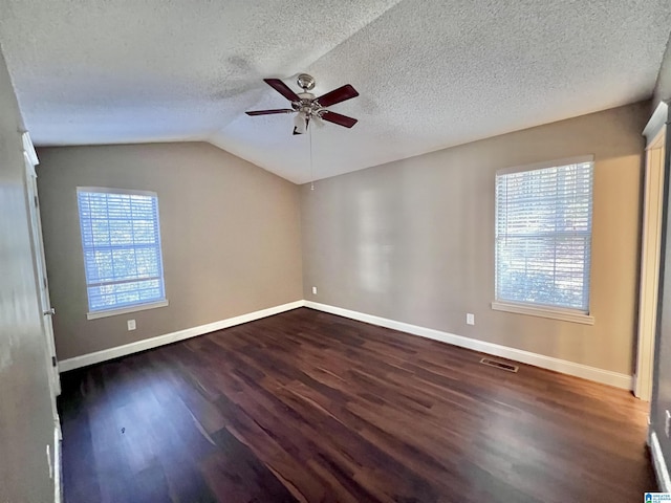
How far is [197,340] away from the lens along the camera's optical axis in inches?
159

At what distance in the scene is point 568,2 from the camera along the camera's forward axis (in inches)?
59.8

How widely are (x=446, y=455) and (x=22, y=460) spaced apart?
2.11 metres

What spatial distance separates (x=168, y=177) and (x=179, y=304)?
69.5 inches

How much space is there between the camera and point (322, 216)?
16.9ft

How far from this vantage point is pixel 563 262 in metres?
2.79

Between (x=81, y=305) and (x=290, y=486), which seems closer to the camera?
(x=290, y=486)

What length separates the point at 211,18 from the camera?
4.93 ft

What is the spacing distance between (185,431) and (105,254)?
2.47 meters

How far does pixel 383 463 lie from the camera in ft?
6.00

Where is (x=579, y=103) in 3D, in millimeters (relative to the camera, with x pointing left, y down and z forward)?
(-2042, -1242, 2400)

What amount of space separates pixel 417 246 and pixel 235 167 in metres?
3.07

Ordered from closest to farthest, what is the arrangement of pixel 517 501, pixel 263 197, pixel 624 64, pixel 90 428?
pixel 517 501 < pixel 624 64 < pixel 90 428 < pixel 263 197

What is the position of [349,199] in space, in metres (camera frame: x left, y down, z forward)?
(-0.23, -0.85, 4.68)

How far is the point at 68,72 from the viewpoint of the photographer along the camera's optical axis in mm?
1660

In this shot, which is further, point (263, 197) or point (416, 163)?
point (263, 197)

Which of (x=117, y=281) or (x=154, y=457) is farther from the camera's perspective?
(x=117, y=281)

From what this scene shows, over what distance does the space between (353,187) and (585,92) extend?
289 centimetres

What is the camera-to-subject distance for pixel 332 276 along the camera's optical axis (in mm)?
5109

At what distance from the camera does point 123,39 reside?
1480mm

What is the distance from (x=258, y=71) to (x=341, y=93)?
756 mm

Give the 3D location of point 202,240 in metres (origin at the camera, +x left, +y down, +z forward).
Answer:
(1.97, -0.16, 4.26)

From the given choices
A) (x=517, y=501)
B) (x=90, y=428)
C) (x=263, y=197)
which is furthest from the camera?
(x=263, y=197)
